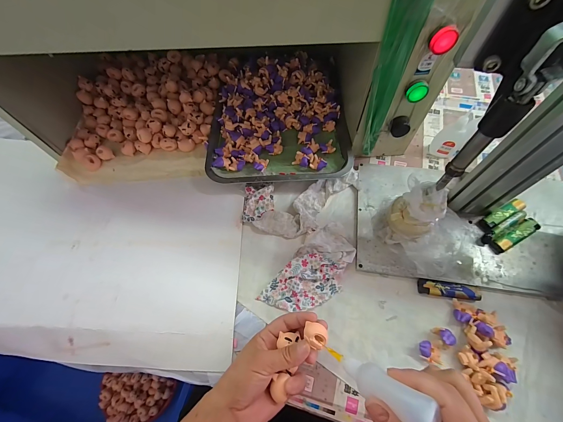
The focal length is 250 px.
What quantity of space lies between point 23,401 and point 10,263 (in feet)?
1.724

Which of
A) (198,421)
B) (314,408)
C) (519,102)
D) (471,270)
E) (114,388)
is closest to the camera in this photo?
(519,102)

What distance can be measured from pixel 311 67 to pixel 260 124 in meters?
0.175

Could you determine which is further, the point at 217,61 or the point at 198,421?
the point at 217,61

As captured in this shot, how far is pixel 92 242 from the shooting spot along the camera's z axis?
0.403 meters

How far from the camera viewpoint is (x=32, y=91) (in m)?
0.394

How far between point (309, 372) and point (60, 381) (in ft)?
3.009

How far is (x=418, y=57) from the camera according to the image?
1.008 feet

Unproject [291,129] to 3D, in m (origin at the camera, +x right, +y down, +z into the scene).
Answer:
(0.020, -0.164, 0.495)

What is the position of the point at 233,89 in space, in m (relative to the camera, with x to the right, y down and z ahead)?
(-0.099, -0.251, 0.507)

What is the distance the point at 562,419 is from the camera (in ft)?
0.918

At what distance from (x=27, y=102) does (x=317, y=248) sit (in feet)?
1.700

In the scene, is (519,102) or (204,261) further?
(204,261)

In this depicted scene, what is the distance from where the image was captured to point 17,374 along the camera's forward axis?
28.78 inches

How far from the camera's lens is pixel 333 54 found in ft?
1.871

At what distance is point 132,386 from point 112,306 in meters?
0.558

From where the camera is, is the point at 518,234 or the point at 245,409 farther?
the point at 518,234

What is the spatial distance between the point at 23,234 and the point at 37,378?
0.533 m

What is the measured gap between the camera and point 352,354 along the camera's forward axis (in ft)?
1.063

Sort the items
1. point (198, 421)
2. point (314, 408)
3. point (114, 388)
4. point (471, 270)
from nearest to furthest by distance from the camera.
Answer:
point (198, 421), point (314, 408), point (471, 270), point (114, 388)

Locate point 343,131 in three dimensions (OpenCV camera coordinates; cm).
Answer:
(12.0, -15.3, 47.2)

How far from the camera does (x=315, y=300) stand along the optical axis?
1.164 feet

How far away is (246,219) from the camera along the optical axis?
1.349ft
